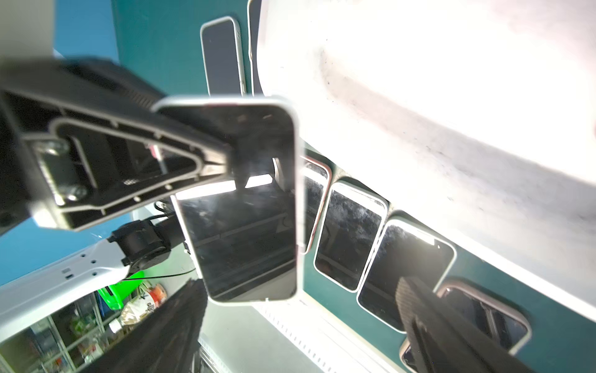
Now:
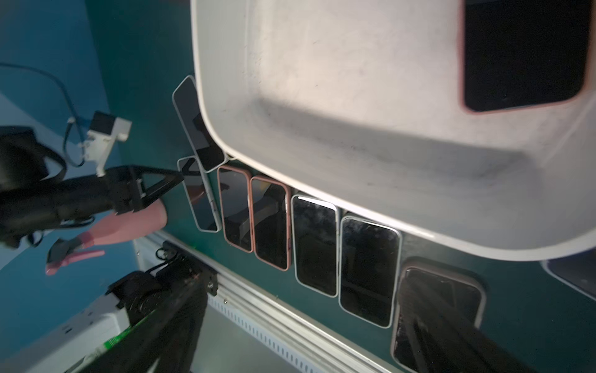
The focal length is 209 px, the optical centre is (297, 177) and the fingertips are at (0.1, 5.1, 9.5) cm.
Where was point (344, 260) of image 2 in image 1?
[376, 261]
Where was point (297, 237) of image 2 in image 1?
[326, 227]
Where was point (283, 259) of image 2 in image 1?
[304, 243]
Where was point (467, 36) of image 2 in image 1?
out of view
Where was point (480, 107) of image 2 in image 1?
out of view
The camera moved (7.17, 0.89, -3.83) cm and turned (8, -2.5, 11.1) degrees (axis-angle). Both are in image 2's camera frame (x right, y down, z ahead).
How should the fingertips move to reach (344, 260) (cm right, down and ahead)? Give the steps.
Match in image 1: (376, 261)
Lens distortion: small
Without the rotation = (376, 261) rotated by (-8, 2.5, -11.1) degrees = (411, 279)
Shift in x = 411 - 344 = 67 px
Pixels from centre = 411 - 297 = 114 px
Depth = (focal length * move right - pixels from centre * move ahead) / shift = (209 * 7.17 - 114 * (-3.83)) / 67 = (1498.53 - (-436.62)) / 67 = 1935.15 / 67 = 28.9 cm
Right of the camera: about 6.5 cm
Down from the camera: about 10.7 cm
Offset = (right, down, depth) - fingertips = (6.5, 10.7, 28.9) - (0.1, 5.1, 9.5) = (6.4, 5.6, 19.4) cm
Would closing now pinch that exact spot? no
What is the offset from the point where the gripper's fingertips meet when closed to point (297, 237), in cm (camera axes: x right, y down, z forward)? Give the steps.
Match in image 1: (326, 227)
Lens distortion: small
Without the rotation = (326, 227) rotated by (-8, 2.5, -11.1) degrees = (349, 252)
Shift in x = 349 - 297 = 52 px
Pixels from centre = 349 - 297 = 52 px
Depth = (focal length * move right - pixels from centre * move ahead) / shift = (209 * 7.17 - 52 * (-3.83)) / 52 = (1498.53 - (-199.16)) / 52 = 1697.69 / 52 = 32.6 cm
Right of the camera: about 0.0 cm
Down from the camera: about 8.8 cm
Offset = (right, down, depth) - fingertips = (0.0, 8.8, 32.6) - (0.1, 5.1, 9.5) = (-0.1, 3.7, 23.1) cm
Would closing now pinch that exact spot? no
